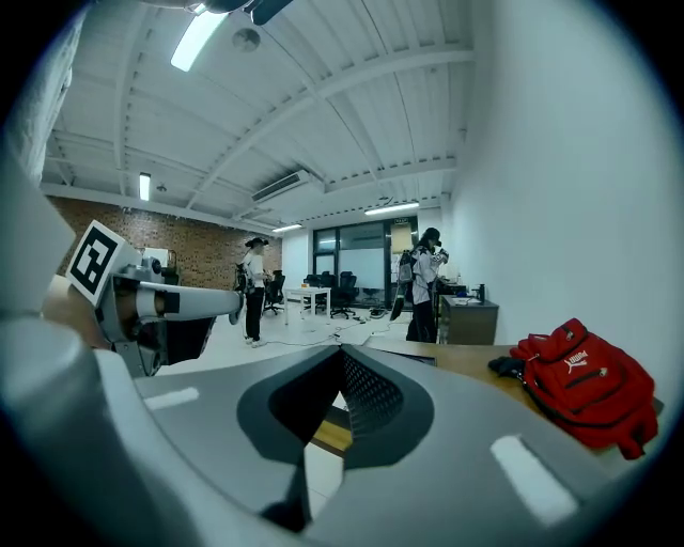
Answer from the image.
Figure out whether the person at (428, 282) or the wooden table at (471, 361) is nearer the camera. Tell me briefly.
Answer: The wooden table, I think.
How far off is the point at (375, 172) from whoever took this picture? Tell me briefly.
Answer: 2.51 meters from the camera.
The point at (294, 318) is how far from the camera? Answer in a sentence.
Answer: The point at (294, 318) sits about 3.35 meters away.
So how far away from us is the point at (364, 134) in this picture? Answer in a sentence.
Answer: It's 1.76 meters away.
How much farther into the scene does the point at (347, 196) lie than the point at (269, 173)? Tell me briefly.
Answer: About 0.93 meters.
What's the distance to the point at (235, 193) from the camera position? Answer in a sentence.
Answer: I'd say 2.98 meters.
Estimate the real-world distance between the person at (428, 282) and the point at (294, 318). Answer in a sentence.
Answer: It comes to 2.80 meters.
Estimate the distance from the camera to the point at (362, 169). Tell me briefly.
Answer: 2.53 meters from the camera.
